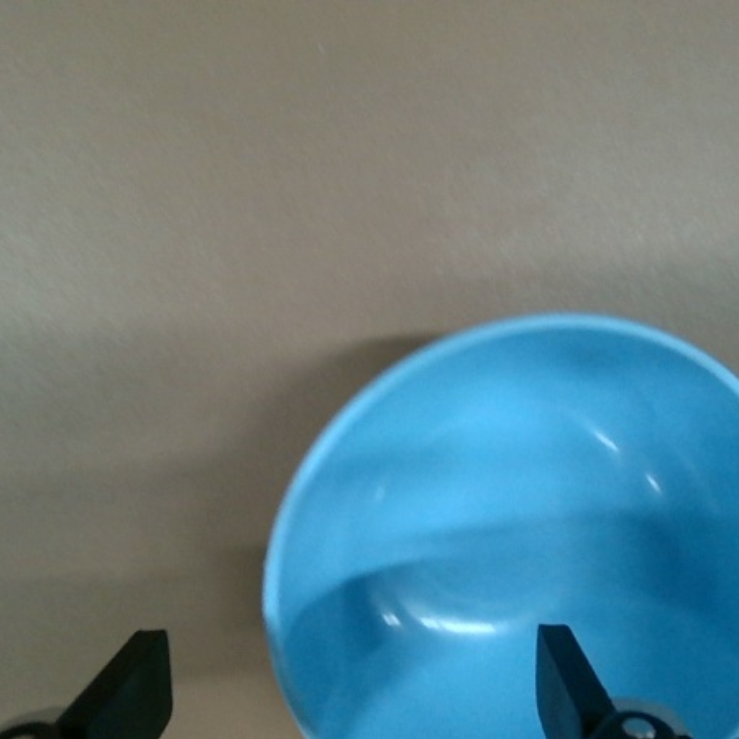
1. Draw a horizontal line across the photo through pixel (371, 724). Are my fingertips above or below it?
The fingertips appear above pixel (371, 724) in the photo.
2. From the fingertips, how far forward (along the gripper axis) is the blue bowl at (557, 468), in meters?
The blue bowl at (557, 468): 0.028 m.
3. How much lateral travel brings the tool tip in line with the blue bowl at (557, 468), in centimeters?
My estimate is 5.8 cm to the right.
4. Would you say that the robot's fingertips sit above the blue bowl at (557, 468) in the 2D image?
No.
